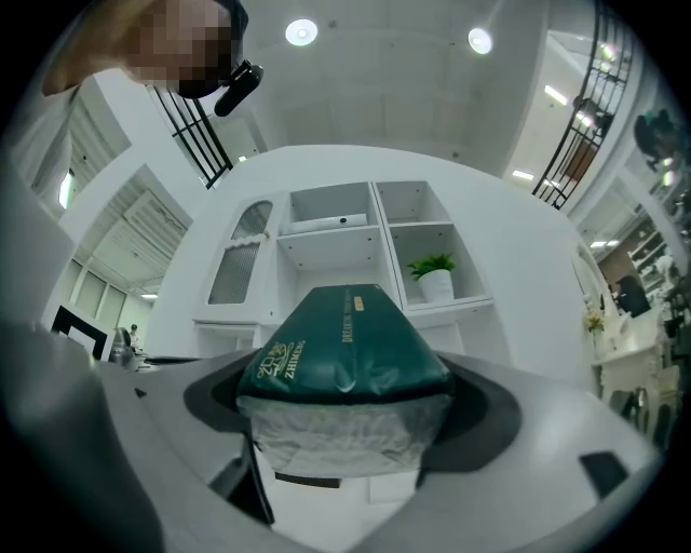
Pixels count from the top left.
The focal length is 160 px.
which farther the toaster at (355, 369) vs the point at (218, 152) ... not found
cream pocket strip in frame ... no
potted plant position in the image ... (435, 277)
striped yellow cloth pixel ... can't see any striped yellow cloth
